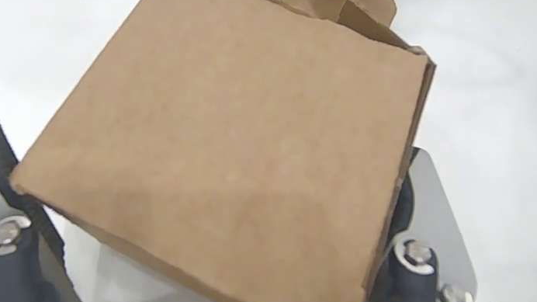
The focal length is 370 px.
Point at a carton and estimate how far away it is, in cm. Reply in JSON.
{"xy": [232, 143], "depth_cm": 8.4}
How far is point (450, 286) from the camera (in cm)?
8.0
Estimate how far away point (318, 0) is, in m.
0.19
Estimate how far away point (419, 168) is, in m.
0.10
